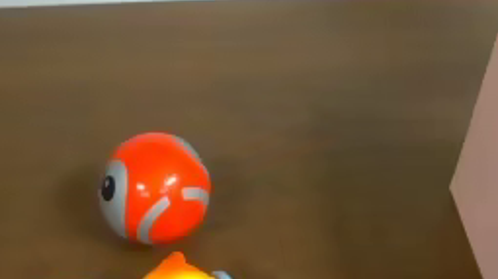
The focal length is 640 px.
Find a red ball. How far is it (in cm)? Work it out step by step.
Location: (157, 182)
Opposite edges: (100, 188), (209, 188)
Size in the image = 209 − 100 = 109 px
Physical size ≈ 5.5 cm
Depth = focal length × physical size / size in the image = 640 × 5.5 / 109 = 32.3 cm
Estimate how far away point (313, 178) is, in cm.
39.3
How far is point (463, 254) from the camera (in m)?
0.34
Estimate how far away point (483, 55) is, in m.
0.52
